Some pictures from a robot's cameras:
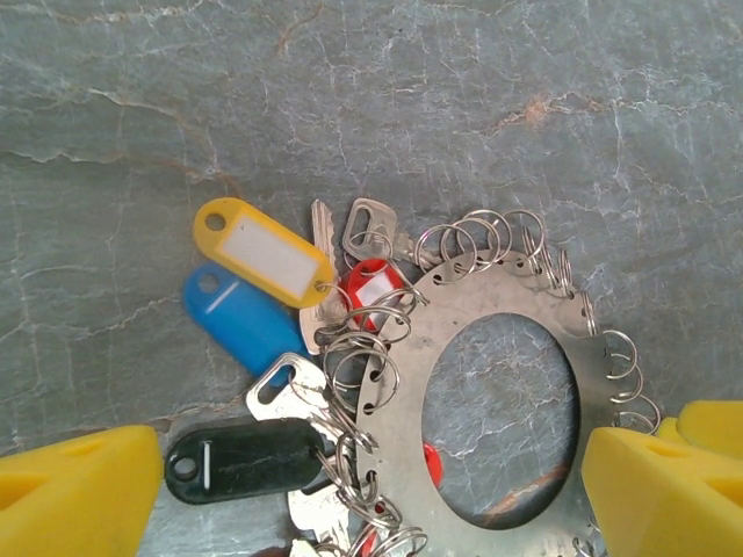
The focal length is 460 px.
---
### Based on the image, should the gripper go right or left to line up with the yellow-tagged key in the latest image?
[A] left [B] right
[A]

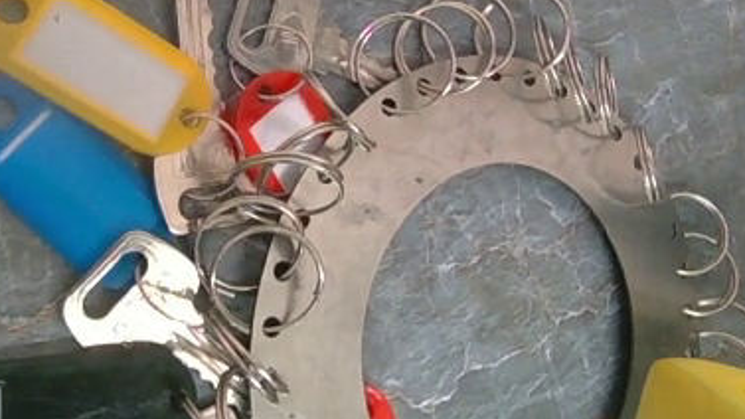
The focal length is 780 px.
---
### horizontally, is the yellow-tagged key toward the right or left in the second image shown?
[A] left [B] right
[A]

